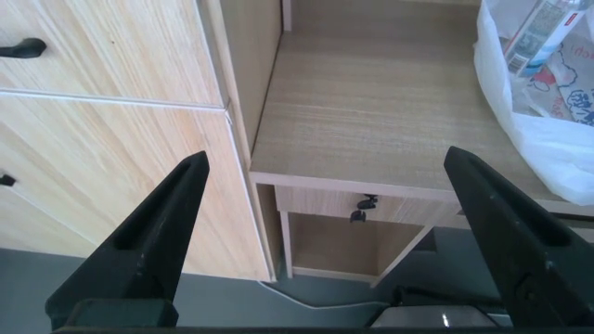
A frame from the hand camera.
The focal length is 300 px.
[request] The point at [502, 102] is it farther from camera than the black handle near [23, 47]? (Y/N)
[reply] Y
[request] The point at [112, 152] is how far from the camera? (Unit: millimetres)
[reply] approximately 416 millimetres
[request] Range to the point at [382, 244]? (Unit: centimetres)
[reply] approximately 89.6 centimetres
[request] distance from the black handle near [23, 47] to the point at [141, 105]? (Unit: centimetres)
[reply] approximately 10.4 centimetres
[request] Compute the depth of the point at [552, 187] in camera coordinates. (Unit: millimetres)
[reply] approximately 392 millimetres
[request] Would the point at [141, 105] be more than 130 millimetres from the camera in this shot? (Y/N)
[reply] Y
